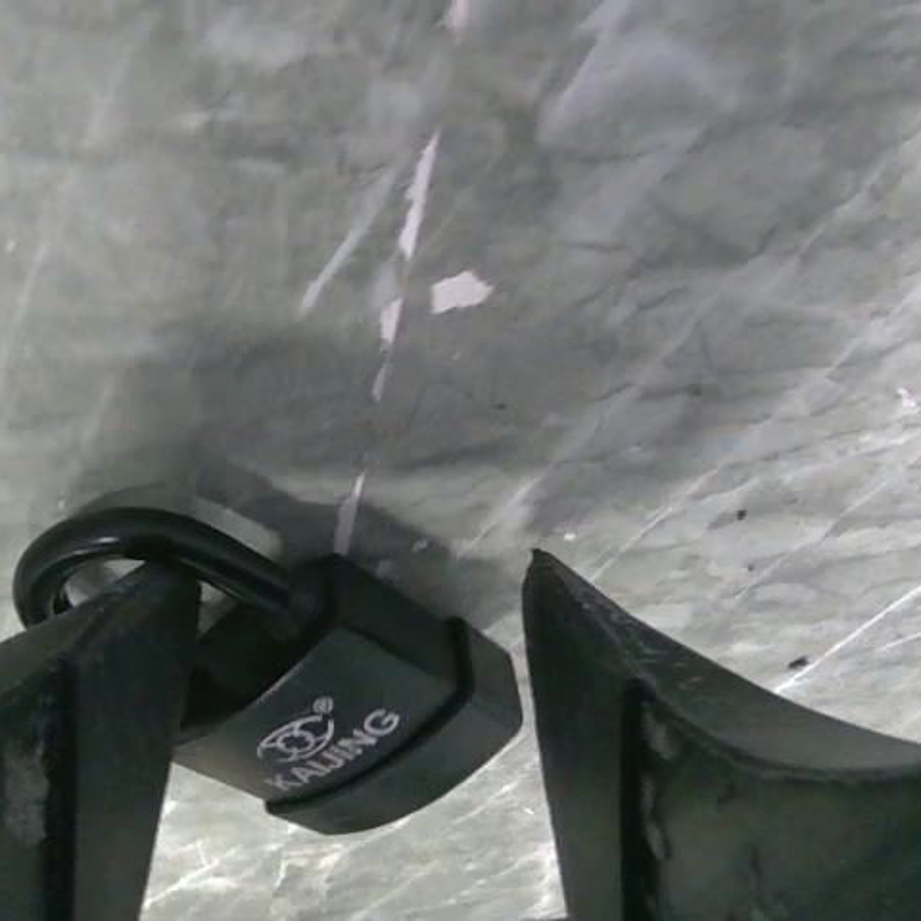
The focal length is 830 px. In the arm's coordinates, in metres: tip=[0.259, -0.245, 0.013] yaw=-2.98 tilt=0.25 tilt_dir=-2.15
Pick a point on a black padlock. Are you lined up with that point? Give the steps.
Black padlock: pixel (352, 705)
Spot straight below the gripper: (359, 562)
Gap right in the picture: about -0.004 m
Gap up in the picture: about -0.014 m
Picture right, in the arm's axes = (cos(yaw), sin(yaw)) = (cos(-2.98), sin(-2.98)) = (-0.987, -0.161)
Picture up, in the arm's axes = (-sin(yaw), cos(yaw)) = (0.161, -0.987)
Move = gap right * picture right + gap up * picture up = -0.004 * (-0.987, -0.161) + (-0.014) * (0.161, -0.987) = (0.002, 0.014) m
Goal = tip + move = (0.259, -0.245) + (0.002, 0.014) = (0.261, -0.231) m
Length of the move = sqrt(0.002^2 + 0.014^2) = 0.014 m
Lined up (within 0.02 m)? 0.014 < 0.02, so yes
